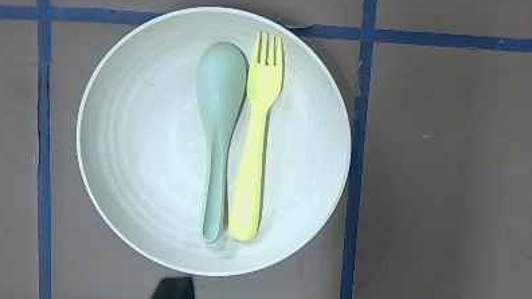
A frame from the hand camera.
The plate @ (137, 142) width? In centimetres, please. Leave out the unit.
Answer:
20
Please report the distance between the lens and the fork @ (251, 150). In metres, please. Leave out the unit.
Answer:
0.47
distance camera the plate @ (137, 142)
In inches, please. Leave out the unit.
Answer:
19
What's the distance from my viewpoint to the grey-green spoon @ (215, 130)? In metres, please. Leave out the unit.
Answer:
0.47
